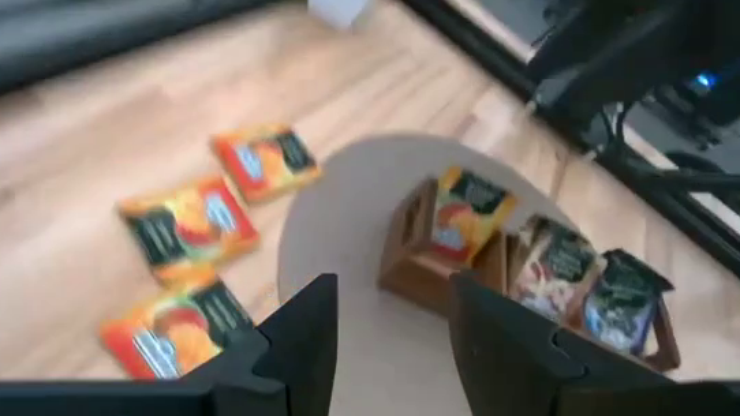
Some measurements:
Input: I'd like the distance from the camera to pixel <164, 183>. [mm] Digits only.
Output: 310
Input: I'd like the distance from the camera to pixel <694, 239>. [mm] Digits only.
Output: 634
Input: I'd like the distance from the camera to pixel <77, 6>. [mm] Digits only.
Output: 354
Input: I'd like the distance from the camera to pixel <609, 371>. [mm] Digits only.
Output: 62
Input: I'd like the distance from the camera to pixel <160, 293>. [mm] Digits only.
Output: 264
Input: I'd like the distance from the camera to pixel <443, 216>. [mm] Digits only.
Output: 345
